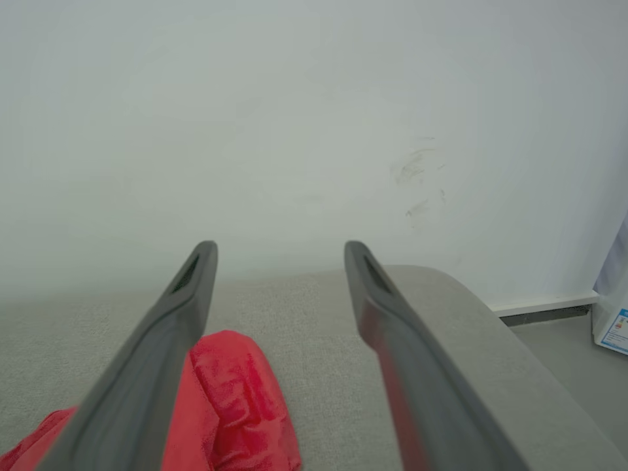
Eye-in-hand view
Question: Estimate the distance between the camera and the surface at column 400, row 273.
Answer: 523 millimeters

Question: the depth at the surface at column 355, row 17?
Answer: 497 millimeters

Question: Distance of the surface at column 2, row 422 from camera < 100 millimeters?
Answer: nope

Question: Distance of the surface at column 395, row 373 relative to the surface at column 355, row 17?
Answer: 564 millimeters

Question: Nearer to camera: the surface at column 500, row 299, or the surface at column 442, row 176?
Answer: the surface at column 442, row 176

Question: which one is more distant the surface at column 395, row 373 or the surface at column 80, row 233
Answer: the surface at column 80, row 233

